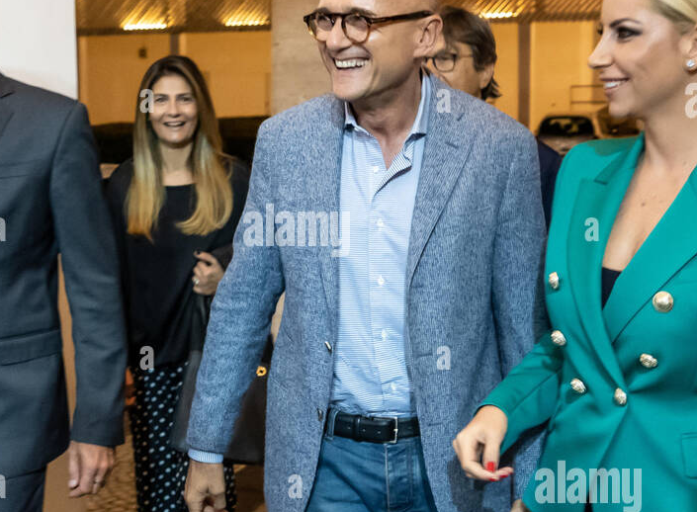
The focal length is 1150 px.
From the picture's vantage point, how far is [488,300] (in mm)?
2741

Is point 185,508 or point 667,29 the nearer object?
point 667,29

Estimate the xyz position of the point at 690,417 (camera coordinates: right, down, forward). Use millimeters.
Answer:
(651, 309, 2214)

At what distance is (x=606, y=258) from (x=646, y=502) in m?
0.49

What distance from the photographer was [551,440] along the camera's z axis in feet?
7.95

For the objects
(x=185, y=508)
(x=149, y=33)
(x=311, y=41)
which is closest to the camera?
(x=185, y=508)

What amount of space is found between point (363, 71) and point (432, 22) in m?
0.21

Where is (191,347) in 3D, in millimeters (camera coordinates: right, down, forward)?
(-588, 342, 4261)

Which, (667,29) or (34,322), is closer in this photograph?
(667,29)

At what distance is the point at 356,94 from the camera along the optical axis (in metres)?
2.60

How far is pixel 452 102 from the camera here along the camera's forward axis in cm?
277

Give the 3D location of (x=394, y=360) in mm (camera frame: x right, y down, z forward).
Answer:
(106, 239, 2634)

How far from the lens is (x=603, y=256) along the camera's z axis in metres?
2.37

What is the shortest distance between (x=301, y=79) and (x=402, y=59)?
5.97 metres

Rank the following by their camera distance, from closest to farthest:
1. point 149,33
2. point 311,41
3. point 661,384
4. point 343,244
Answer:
1. point 661,384
2. point 343,244
3. point 311,41
4. point 149,33

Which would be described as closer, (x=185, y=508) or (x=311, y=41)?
(x=185, y=508)

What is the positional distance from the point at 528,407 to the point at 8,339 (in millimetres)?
1324

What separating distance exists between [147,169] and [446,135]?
2.02m

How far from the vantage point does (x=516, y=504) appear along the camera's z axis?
99.9 inches

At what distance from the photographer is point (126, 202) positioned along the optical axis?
440 centimetres

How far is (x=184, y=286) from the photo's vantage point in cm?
428

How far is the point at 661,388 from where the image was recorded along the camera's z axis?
2.23 m

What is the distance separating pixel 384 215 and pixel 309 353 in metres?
0.36
